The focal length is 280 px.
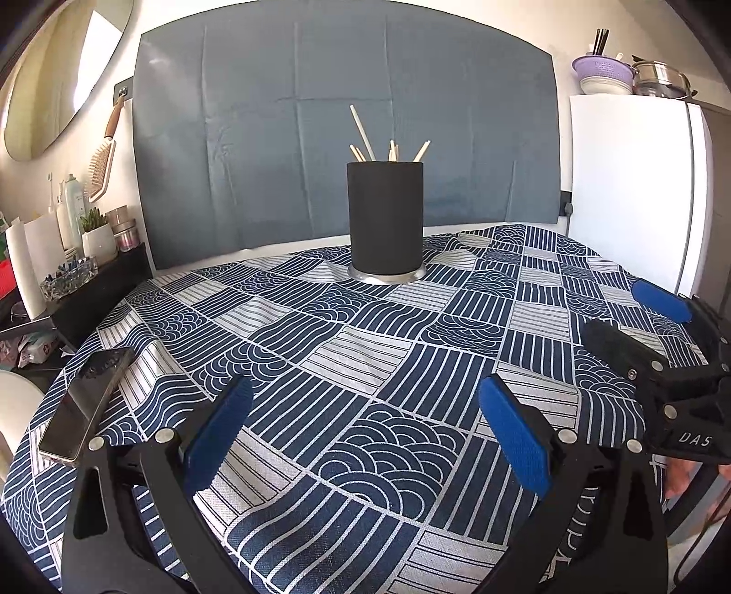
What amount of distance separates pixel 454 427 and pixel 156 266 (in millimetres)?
667

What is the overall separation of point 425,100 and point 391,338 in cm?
56.3

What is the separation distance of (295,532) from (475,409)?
14.1cm

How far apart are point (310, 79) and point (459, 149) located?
0.381m

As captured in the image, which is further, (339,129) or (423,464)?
(339,129)

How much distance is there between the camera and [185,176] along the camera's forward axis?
1.528 feet

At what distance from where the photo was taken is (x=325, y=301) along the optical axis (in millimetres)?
337

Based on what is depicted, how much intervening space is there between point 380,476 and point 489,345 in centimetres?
16.1

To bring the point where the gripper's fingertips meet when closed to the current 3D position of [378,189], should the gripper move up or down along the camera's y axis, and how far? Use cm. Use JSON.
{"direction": "up", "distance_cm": 16.6}

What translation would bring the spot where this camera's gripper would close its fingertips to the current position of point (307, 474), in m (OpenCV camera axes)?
(-0.032, 0.068, 0.007)

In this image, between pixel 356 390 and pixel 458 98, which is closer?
pixel 356 390

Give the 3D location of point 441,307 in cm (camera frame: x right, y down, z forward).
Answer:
(8.7, 1.2, 31.3)

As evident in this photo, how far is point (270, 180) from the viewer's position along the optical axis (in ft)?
1.708

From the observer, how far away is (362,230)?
0.357 m

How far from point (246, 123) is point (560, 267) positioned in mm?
667

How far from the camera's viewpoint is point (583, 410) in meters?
0.153

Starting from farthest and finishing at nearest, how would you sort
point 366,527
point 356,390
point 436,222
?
1. point 436,222
2. point 356,390
3. point 366,527

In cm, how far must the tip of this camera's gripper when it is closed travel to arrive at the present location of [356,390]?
8.0

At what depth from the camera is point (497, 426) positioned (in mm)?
89

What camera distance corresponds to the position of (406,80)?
0.489 metres

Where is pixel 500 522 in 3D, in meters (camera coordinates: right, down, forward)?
(0.071, 0.116, 0.098)

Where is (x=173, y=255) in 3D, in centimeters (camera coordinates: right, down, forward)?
(-43.1, -9.4, 52.6)

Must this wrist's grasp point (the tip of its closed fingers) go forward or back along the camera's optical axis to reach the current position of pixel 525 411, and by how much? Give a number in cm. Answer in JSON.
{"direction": "back", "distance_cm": 5.2}

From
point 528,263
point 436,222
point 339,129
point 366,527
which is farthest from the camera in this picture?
point 436,222

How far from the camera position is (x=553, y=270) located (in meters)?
0.411

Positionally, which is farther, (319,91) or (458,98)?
(458,98)

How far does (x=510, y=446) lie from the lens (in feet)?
0.252
